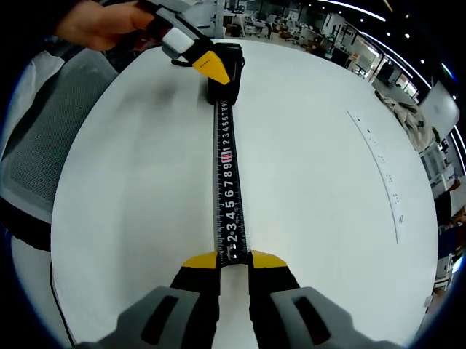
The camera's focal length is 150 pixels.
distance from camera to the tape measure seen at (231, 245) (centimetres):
11.4
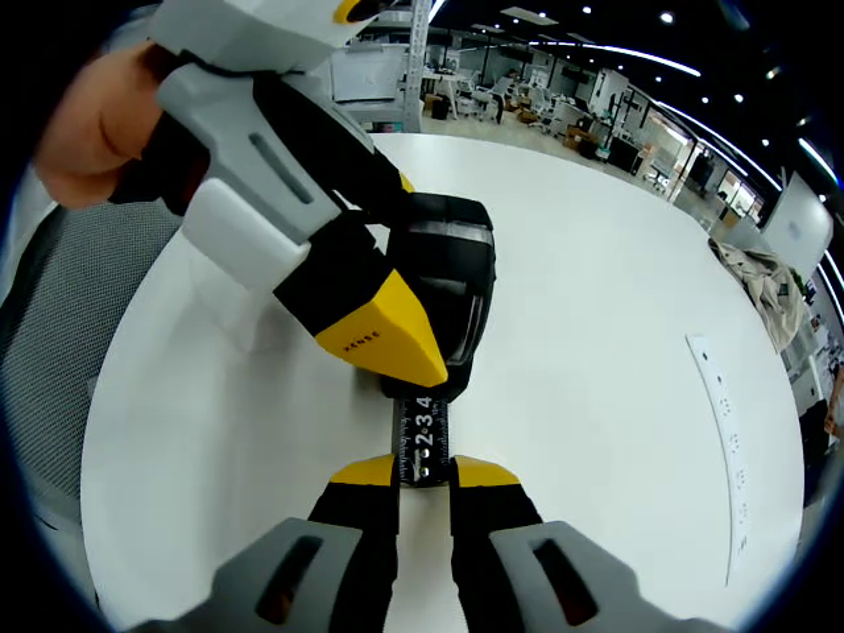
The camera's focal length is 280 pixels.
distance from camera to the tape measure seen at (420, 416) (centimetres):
12.5
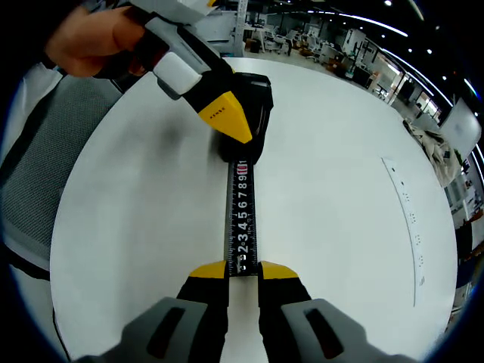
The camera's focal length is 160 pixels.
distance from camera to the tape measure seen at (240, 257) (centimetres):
11.4
